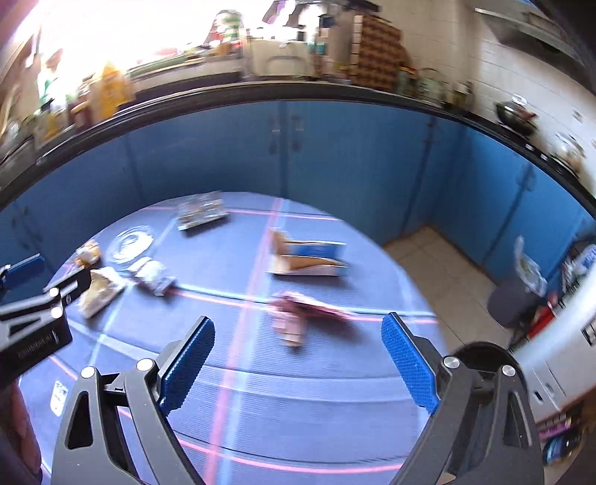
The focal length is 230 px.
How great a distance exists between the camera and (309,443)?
13.2cm

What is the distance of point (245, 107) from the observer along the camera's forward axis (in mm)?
434

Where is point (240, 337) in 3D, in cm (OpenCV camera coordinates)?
(-5.3, 7.9, 20.0)

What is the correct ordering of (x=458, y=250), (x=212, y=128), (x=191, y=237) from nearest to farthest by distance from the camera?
(x=191, y=237) → (x=212, y=128) → (x=458, y=250)

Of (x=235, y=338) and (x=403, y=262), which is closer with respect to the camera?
(x=235, y=338)

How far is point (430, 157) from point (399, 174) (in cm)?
24.9

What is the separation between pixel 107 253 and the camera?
0.886 ft

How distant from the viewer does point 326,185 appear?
712 mm

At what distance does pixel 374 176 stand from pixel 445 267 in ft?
2.40

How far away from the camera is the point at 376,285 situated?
248 millimetres

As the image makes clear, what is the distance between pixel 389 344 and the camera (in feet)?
0.33

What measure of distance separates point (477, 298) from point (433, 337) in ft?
3.72

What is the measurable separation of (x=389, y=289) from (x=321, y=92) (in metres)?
0.53

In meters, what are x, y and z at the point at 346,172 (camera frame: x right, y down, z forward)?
(0.161, -0.266, 0.716)

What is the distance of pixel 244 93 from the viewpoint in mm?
413

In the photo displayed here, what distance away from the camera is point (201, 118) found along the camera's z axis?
1.316ft

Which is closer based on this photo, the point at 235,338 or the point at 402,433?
the point at 402,433
